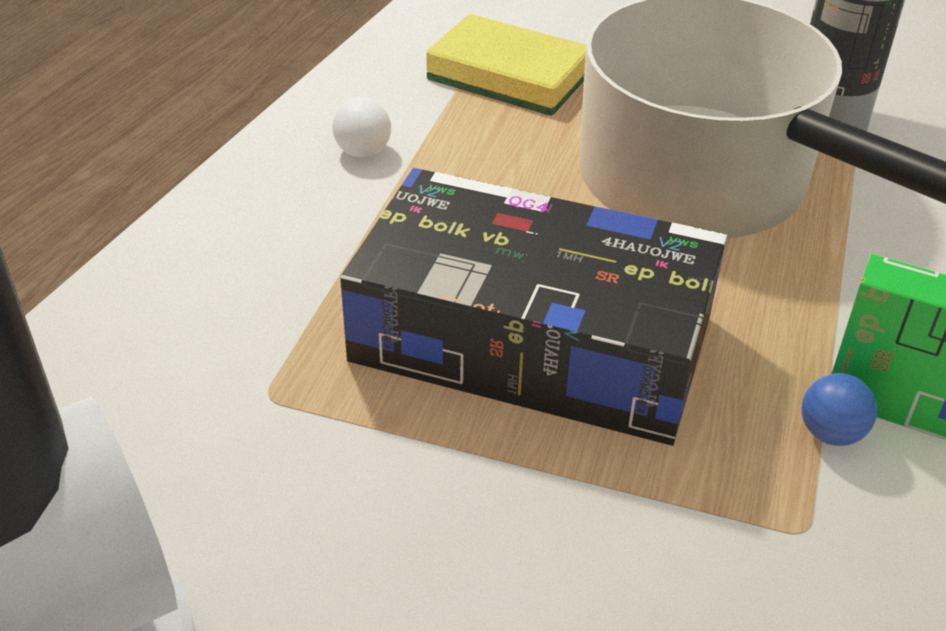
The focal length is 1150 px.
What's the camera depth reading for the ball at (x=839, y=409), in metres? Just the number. 0.614
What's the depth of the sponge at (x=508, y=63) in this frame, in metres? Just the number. 0.892
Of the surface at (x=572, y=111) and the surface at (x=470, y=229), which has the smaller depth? surface at (x=470, y=229)
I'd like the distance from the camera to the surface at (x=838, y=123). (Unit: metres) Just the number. 0.702
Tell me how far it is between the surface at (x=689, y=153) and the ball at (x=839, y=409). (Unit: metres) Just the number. 0.202
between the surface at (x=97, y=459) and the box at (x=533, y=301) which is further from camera box at (x=533, y=301)
